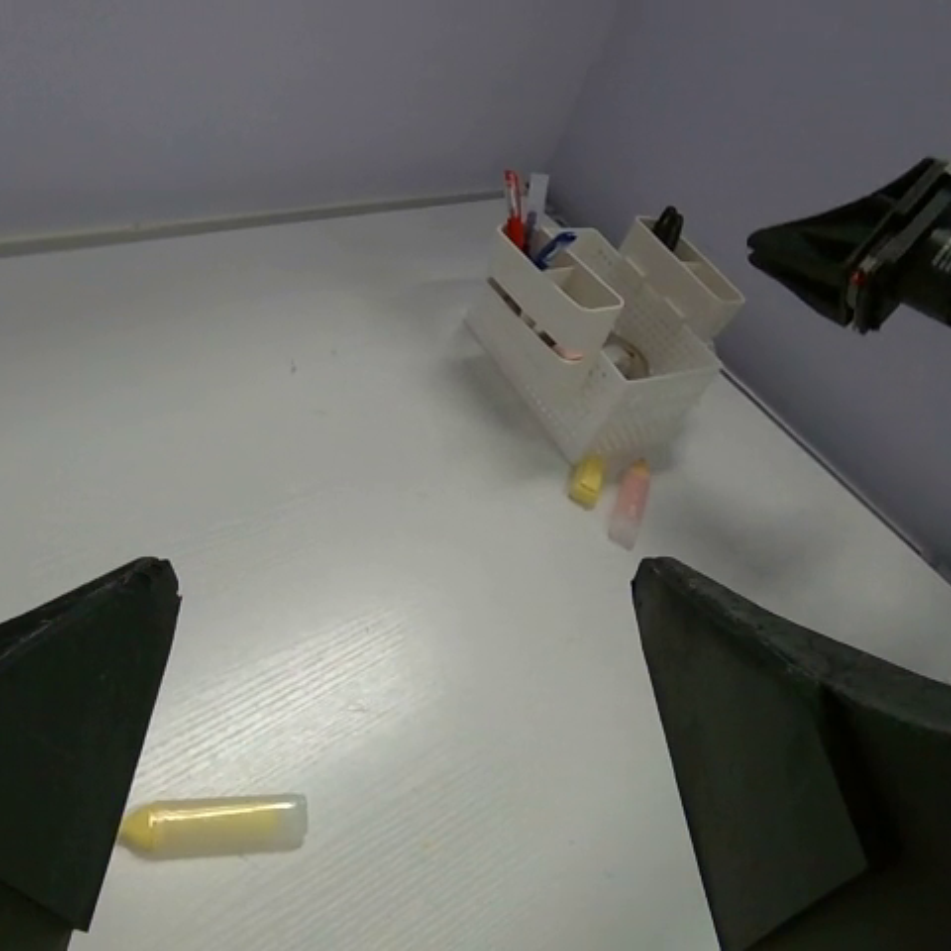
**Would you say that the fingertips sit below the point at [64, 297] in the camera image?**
yes

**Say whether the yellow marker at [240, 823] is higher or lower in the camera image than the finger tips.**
lower

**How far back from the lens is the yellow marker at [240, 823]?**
around 39.6 cm

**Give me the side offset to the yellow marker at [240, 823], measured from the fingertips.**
9.3 cm to the left

